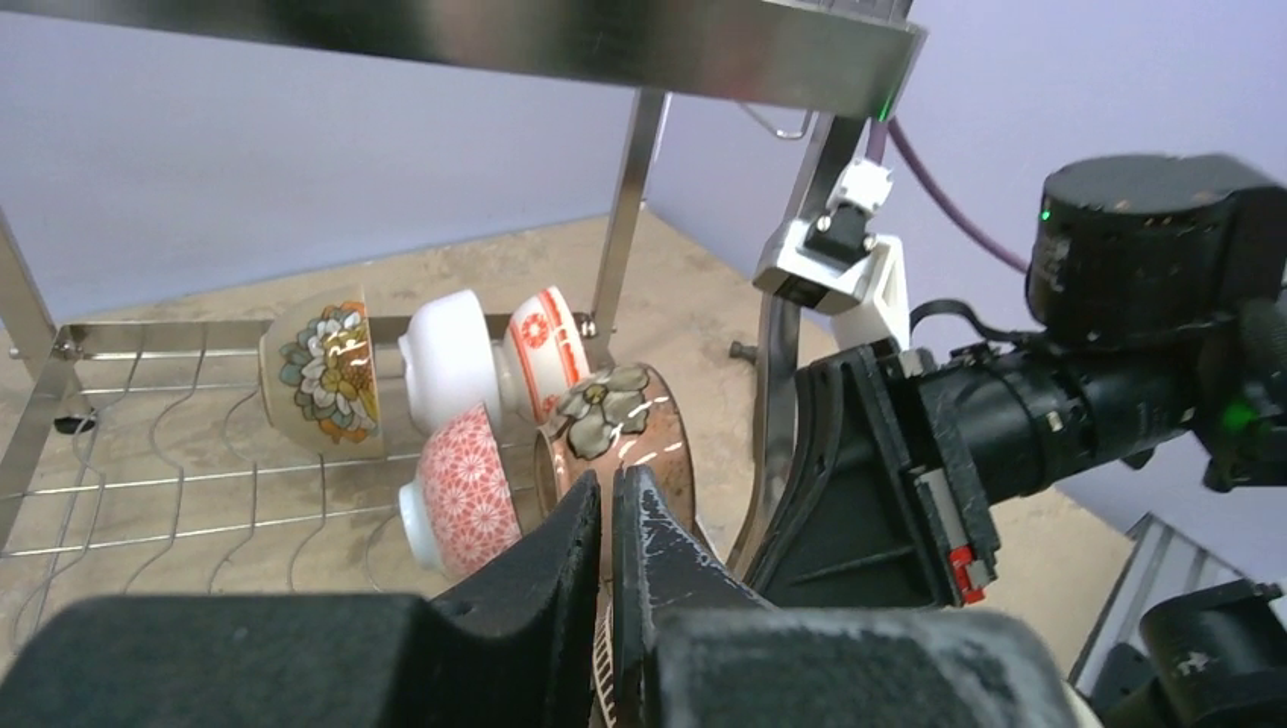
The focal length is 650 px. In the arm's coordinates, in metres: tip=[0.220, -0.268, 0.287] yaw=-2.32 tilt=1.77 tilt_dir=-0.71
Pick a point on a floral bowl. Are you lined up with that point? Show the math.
Floral bowl: at (314, 345)
Going straight down, the gripper lands: below the image
Gap right in the image ≈ -0.160 m
Gap up in the image ≈ 0.205 m
Image right, in the arm's axes = (cos(yaw), sin(yaw)) = (cos(-2.32), sin(-2.32)) = (-0.681, -0.732)
Image up, in the arm's axes = (-sin(yaw), cos(yaw)) = (0.732, -0.681)
Move = gap right × image right + gap up × image up = -0.160 × (-0.681, -0.732) + 0.205 × (0.732, -0.681) = (0.259, -0.022) m
New position = tip + move = (0.220, -0.268) + (0.259, -0.022) = (0.479, -0.290) m
Length of the move = √(0.259² + (-0.022)²) = 0.260 m
Lined up (within 0.02 m)? 0.260 ≥ 0.02, so no
